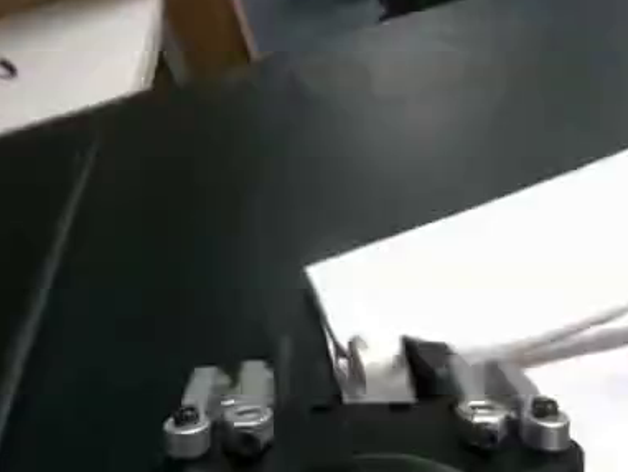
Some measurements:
Operator: please estimate depth for the spot at (579, 235)
Use millimeters. Digits only.
Robot: 295
Operator: depth of the spot at (627, 75)
Use millimeters. Digits only.
Robot: 437
Operator: What's the depth of the spot at (129, 103) in this frame? Use millimeters. Digits only.
Robot: 635
Operator: the depth at the spot at (617, 418)? Use millimeters. Digits only.
Robot: 219
Operator: Assess if the spot at (544, 200) is at a larger distance from the camera than the spot at (594, 278).
Robot: yes
Operator: Tell me how far into the scene the spot at (457, 243) sits, measured from the camera. Use millimeters. Digits only.
Robot: 315
